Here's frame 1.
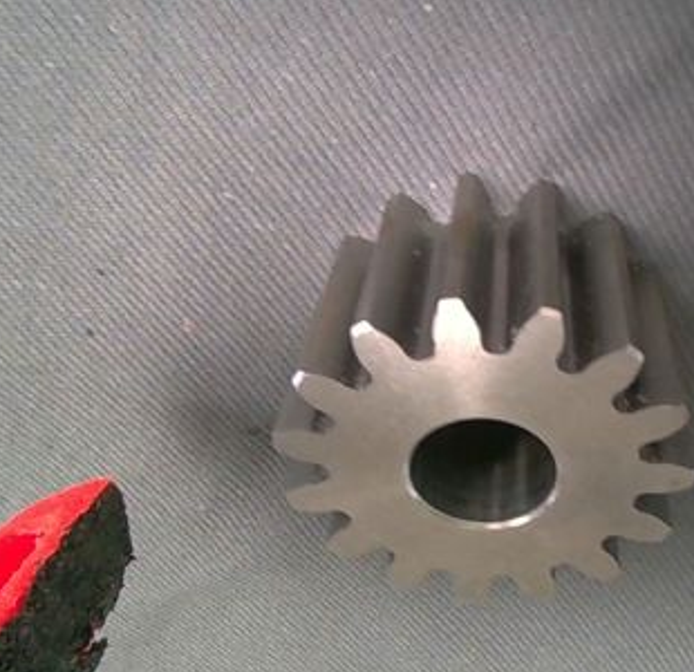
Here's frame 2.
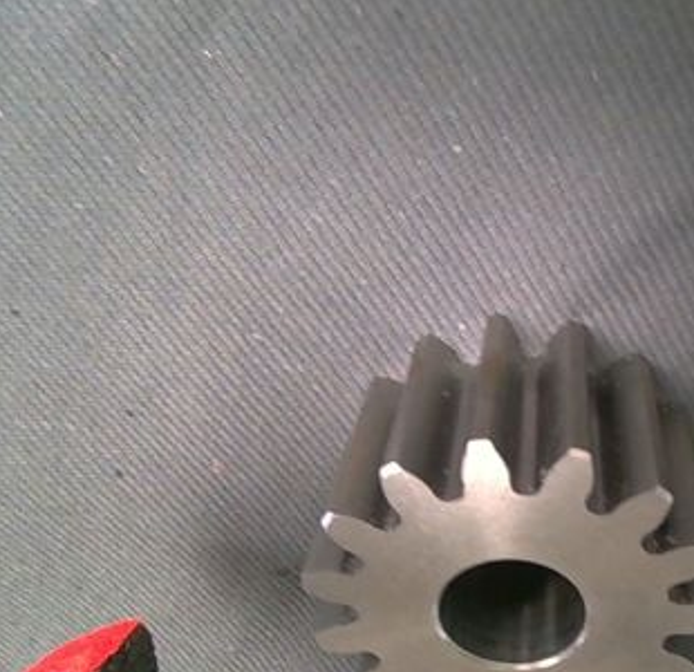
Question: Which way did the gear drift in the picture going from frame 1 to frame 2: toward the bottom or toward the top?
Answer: toward the bottom

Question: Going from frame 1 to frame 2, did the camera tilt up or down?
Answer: up

